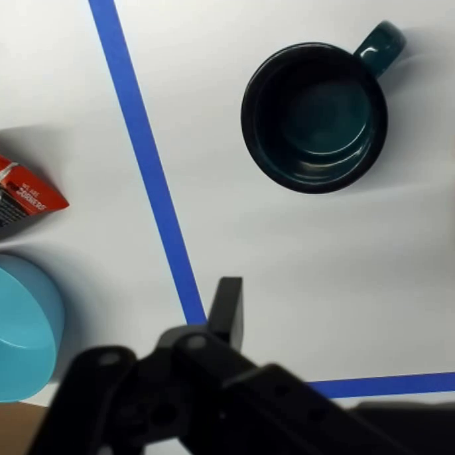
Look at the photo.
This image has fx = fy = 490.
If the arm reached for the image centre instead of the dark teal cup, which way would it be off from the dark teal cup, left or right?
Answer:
left
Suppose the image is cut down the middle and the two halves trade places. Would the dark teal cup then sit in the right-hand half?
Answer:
no
